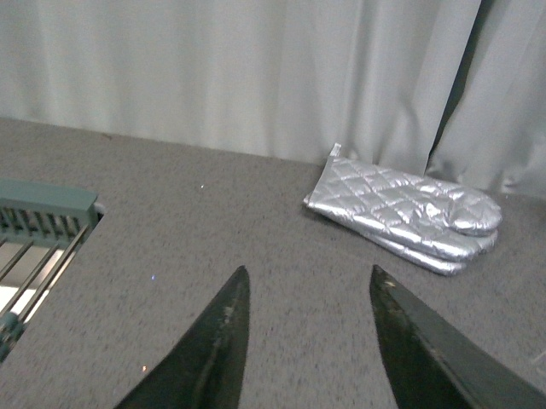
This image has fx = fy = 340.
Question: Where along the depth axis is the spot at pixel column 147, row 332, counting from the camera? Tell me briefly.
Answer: It's 0.326 m away.

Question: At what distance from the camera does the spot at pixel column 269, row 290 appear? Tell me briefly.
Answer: Roughly 0.381 m.

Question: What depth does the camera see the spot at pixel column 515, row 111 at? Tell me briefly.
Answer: Depth: 0.536 m.

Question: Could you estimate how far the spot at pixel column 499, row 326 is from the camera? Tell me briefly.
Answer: It's 0.386 m away.

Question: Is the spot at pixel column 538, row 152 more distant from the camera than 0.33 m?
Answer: Yes

